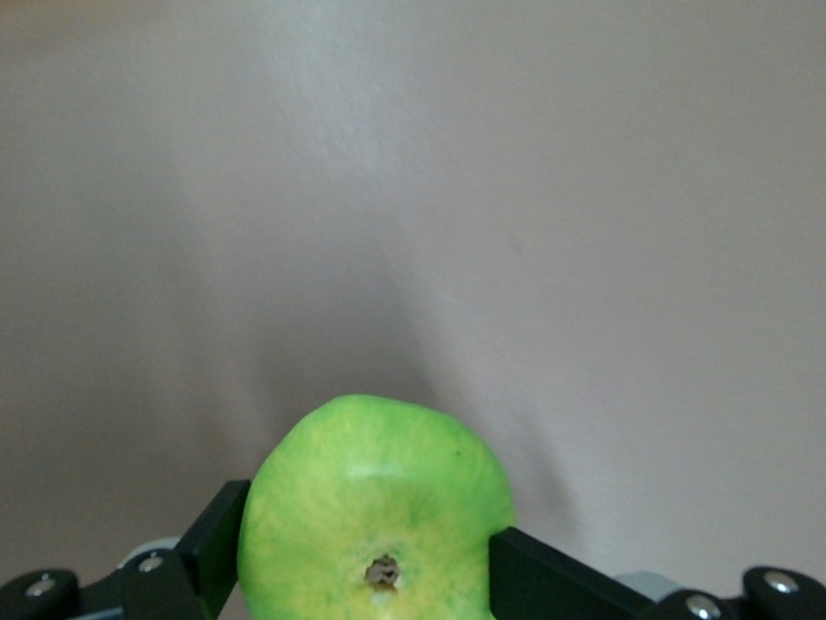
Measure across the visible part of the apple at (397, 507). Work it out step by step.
True size ~ 7.0 cm
Edge pixels: (245, 507), (513, 507)
Apparent size = 513 - 245 = 268 px
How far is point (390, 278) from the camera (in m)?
0.237
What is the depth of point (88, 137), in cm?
26.2
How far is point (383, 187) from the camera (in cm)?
24.9
